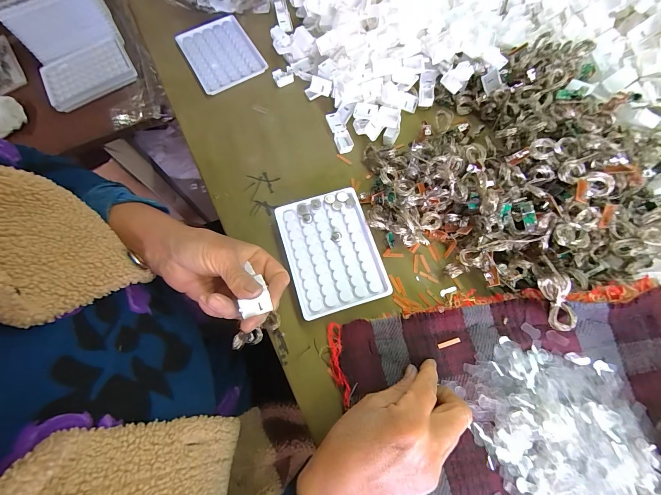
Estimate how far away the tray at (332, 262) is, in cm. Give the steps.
Opposite edges: (314, 196), (350, 308)
Real size ≈ 12.8 cm
Size in the image = sqrt((350 - 314)^2 + (308 - 196)^2) = 118 px
Focal length ≈ 300 px
Depth = focal length * real size / size in the image = 300 * 12.8 / 118 = 32.5 cm
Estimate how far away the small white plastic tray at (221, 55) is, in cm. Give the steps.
Opposite edges: (204, 24), (239, 84)
Real size ≈ 9.9 cm
Size in the image = sqrt((239 - 204)^2 + (84 - 24)^2) = 69 px
Depth = focal length * real size / size in the image = 300 * 9.9 / 69 = 43.0 cm
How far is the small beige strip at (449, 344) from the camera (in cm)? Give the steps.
Opposite edges: (437, 347), (460, 339)
Real size ≈ 2.3 cm
Size in the image = sqrt((460 - 437)^2 + (347 - 339)^2) = 24 px
Depth = focal length * real size / size in the image = 300 * 2.3 / 24 = 28.8 cm
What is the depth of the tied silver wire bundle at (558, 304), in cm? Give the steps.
Opposite edges: (552, 274), (569, 331)
Real size ≈ 5.3 cm
Size in the image = sqrt((569 - 552)^2 + (331 - 274)^2) = 59 px
Depth = focal length * real size / size in the image = 300 * 5.3 / 59 = 26.9 cm
